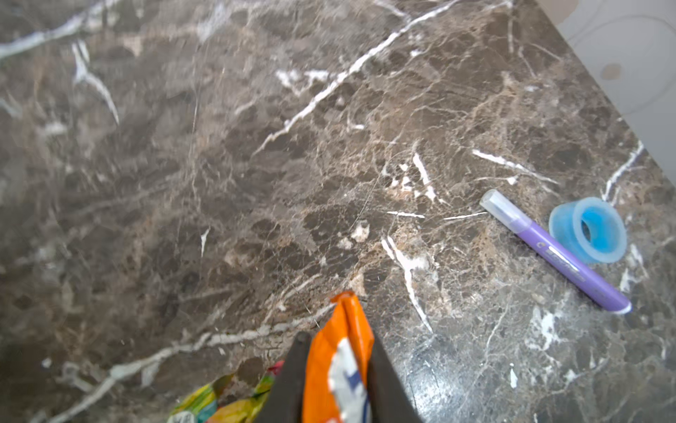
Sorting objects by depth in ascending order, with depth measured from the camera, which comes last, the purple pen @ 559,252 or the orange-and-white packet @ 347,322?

the purple pen

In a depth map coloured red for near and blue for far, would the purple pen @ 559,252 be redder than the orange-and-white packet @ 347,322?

no

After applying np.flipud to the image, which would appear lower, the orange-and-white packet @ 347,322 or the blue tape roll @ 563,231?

the blue tape roll

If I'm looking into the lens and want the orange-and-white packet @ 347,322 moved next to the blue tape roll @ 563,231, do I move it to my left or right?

left

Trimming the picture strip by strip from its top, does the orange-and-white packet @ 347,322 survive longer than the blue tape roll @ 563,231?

yes

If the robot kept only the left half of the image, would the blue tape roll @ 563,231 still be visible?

no

